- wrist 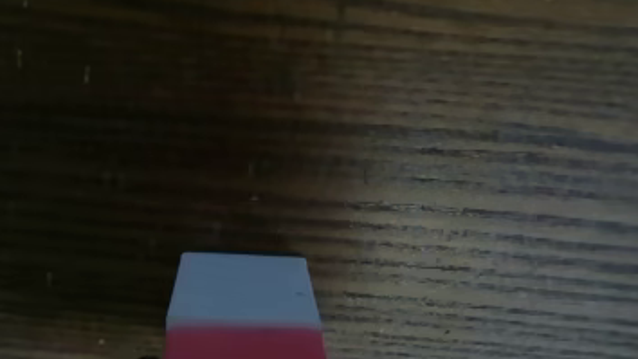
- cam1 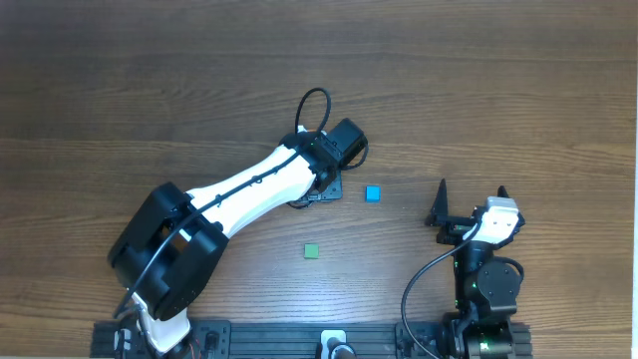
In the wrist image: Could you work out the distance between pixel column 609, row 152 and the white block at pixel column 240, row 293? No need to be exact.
About 78 mm.

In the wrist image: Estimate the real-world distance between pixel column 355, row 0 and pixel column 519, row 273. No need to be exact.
Looks like 66 mm.

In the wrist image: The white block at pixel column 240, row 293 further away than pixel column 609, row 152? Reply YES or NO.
NO

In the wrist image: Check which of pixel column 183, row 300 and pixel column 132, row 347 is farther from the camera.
pixel column 132, row 347

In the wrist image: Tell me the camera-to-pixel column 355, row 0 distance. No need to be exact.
Depth: 109 mm.

